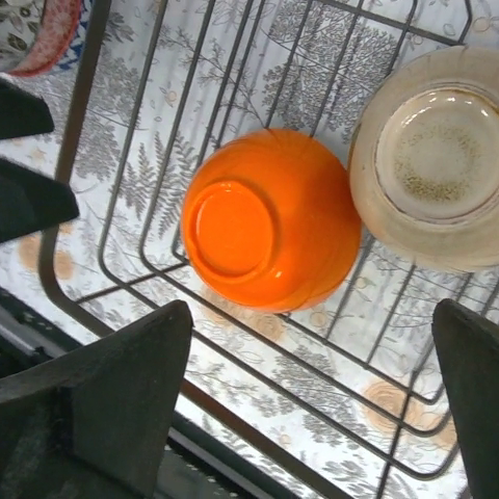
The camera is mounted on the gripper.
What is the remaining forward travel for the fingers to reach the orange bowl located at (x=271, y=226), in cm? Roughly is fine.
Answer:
Something like 8 cm.
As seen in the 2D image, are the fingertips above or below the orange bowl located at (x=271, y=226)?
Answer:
The fingertips appear below the orange bowl located at (x=271, y=226) in the 2D image.
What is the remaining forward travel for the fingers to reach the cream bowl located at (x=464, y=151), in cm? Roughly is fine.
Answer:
Something like 7 cm.
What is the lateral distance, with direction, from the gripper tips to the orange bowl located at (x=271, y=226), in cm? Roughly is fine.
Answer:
2 cm to the left, approximately.
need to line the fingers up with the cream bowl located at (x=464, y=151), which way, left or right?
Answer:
My answer: right.
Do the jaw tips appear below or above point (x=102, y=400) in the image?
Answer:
The jaw tips appear above point (x=102, y=400) in the image.
